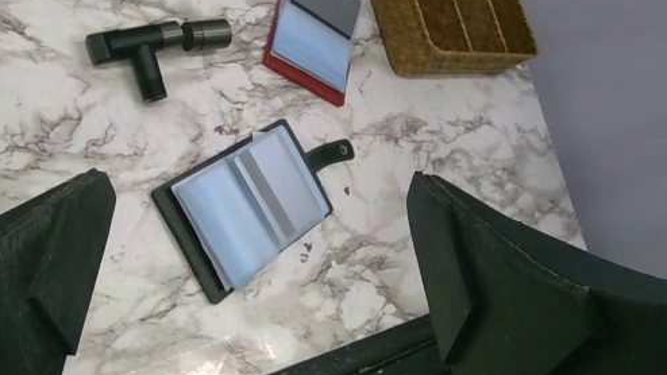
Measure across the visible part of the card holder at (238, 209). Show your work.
Actual span ≈ 10.0 cm
Edges: (236, 144), (291, 243)
Span in pixels = √((291 - 236)² + (243 - 144)²) = 113 px
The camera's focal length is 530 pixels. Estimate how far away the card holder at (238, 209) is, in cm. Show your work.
Depth = focal length × actual span / span in pixels = 530 × 10.0 / 113 = 46.9 cm
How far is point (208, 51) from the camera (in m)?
0.494
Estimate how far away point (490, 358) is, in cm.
9.5
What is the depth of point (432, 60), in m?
0.615
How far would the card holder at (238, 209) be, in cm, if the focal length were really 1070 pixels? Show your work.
Depth = focal length × actual span / span in pixels = 1070 × 10.0 / 113 = 94.7 cm
